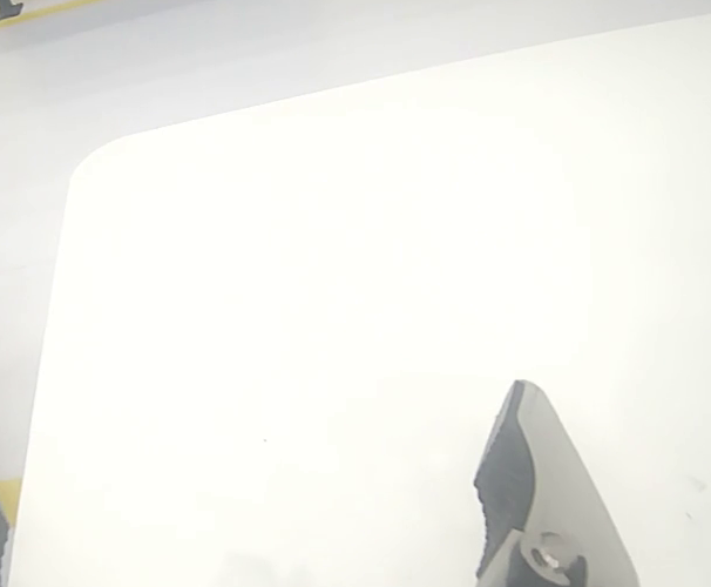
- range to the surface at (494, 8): 192.0 cm
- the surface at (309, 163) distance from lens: 42.2 cm
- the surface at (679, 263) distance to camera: 35.1 cm
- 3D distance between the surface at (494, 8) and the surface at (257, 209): 178.9 cm
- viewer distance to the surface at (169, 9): 213.5 cm
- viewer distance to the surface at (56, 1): 224.9 cm
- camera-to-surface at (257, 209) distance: 38.9 cm
